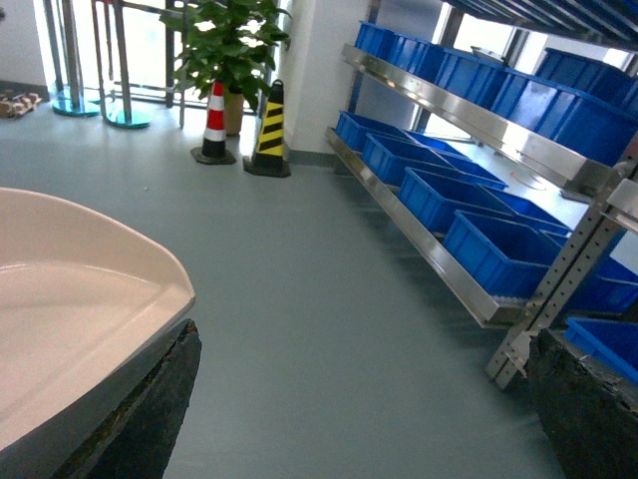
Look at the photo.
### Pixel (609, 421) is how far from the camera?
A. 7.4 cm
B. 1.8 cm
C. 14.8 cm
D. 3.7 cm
A

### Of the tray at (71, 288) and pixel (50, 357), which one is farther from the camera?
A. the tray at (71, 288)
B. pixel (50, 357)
A

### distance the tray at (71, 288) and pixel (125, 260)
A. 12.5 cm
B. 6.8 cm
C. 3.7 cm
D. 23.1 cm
C

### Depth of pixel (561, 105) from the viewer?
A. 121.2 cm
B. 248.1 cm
A

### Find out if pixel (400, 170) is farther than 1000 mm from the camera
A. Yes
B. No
A

